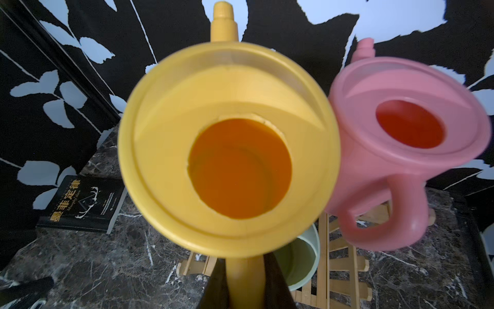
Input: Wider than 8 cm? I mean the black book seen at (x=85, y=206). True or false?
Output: true
